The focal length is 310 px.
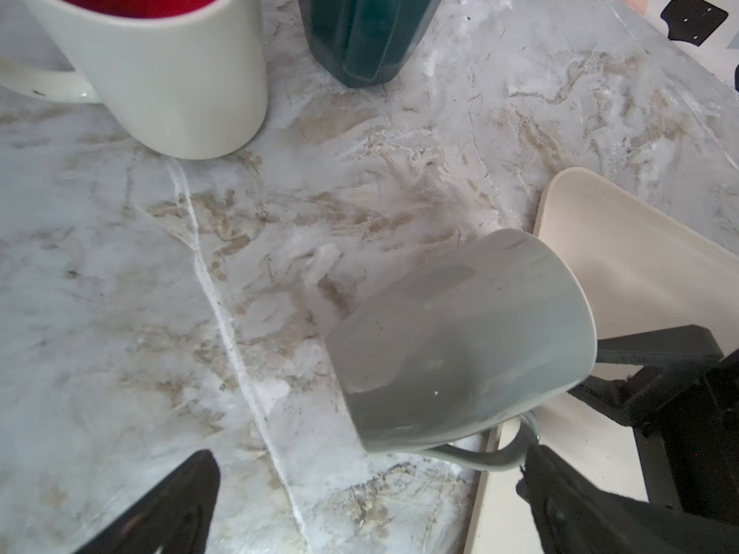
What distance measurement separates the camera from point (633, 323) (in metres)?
0.229

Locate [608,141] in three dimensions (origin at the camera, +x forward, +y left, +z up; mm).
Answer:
(260, -200, 105)

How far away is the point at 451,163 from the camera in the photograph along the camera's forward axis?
220 millimetres

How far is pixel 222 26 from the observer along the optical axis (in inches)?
4.57

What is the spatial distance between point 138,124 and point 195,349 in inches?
4.14

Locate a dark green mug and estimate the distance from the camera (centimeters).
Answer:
(363, 44), 12.9 centimeters

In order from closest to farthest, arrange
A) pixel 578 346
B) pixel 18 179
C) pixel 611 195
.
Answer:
pixel 578 346 → pixel 18 179 → pixel 611 195

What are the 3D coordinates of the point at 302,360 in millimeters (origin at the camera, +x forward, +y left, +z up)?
(173, 37, -44)

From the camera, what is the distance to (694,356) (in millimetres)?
133

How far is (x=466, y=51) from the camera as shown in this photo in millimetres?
242

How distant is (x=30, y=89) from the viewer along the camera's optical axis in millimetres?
143

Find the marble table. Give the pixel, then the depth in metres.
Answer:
(79,288), 0.156 metres

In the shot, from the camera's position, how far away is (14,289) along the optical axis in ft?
0.491

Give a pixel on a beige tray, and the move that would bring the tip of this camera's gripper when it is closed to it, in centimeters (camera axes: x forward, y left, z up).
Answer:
(656,269), offset (15.1, -22.7, 5.9)

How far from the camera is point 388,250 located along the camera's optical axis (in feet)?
0.646

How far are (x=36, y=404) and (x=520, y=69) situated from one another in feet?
1.185

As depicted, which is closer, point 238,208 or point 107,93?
point 107,93

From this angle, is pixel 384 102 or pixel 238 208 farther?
pixel 384 102

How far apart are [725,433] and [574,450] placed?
0.301 feet

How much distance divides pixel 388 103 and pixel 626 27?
10.23 inches
